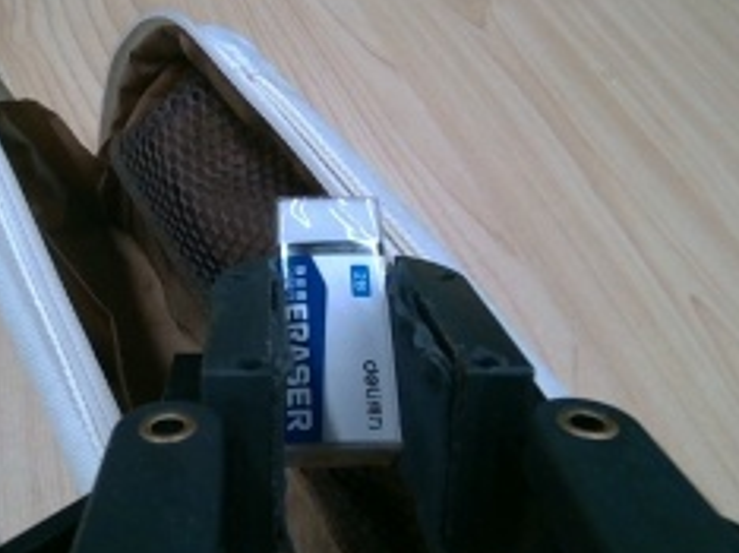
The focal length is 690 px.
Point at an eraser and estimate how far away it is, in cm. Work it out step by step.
Pixel: (336, 339)
Edge pixels: (335, 200), (343, 450)
Size in pixels = √((343 − 335)² + (450 − 200)²) = 250 px
Physical size ≈ 3.6 cm
Distance = focal length × physical size ÷ size in pixels = 690 × 3.6 ÷ 250 = 9.9 cm
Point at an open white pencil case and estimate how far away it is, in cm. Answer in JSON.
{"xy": [1, 225], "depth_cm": 12.8}
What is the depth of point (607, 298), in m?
0.268
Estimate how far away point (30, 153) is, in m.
0.201
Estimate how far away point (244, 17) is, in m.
0.340
